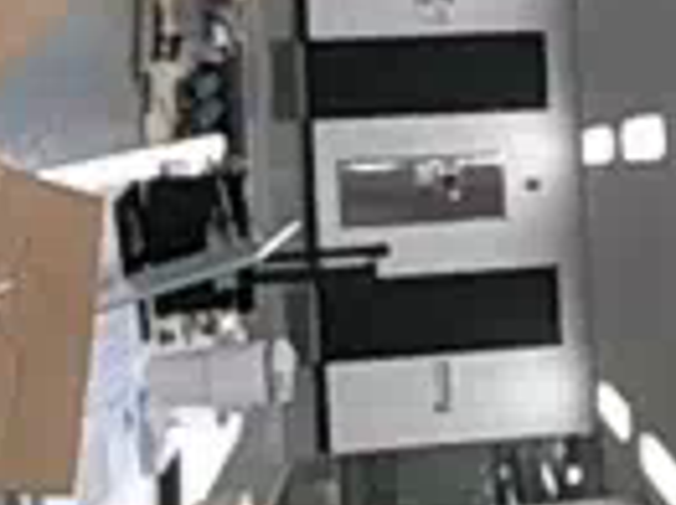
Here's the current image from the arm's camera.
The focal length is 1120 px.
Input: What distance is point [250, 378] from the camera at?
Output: 5.5 ft
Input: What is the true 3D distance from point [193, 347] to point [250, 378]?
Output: 0.4 ft
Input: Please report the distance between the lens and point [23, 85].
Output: 11.3 ft
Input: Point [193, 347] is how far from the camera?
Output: 5.7 ft
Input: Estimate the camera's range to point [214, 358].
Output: 5.5 ft
